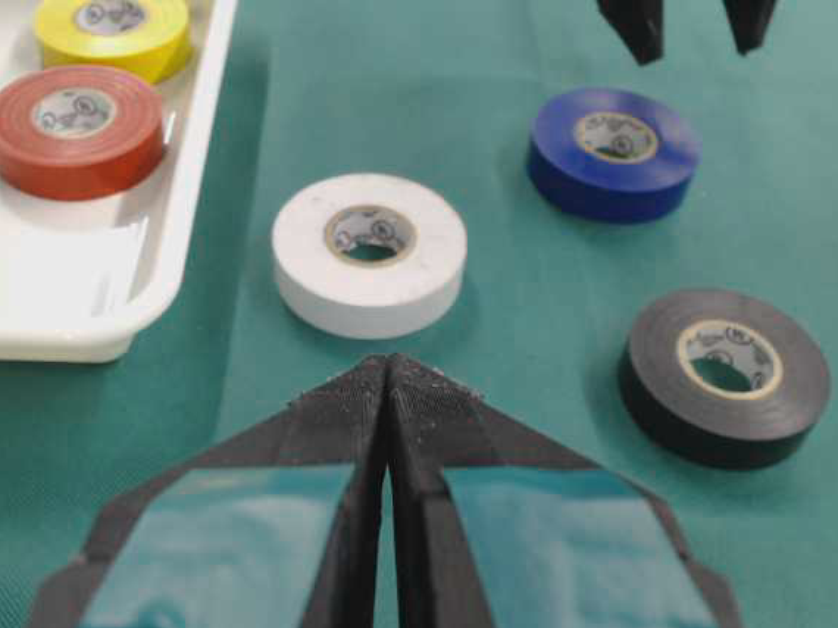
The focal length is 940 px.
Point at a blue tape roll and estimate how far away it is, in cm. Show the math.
Pixel: (613, 155)
Edges: (531, 140), (693, 172)
Apparent size = √((693 − 531)² + (172 − 140)²) = 165 px
Actual size ≈ 6.3 cm
Distance from the camera = focal length × actual size ÷ apparent size = 940 × 6.3 ÷ 165 = 35.9 cm
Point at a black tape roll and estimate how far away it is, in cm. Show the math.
Pixel: (718, 422)
Edges: (628, 345), (820, 413)
Apparent size = √((820 − 628)² + (413 − 345)²) = 204 px
Actual size ≈ 6.1 cm
Distance from the camera = focal length × actual size ÷ apparent size = 940 × 6.1 ÷ 204 = 28.1 cm
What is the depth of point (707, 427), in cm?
28.1
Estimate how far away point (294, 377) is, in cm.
31.0
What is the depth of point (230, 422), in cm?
29.8
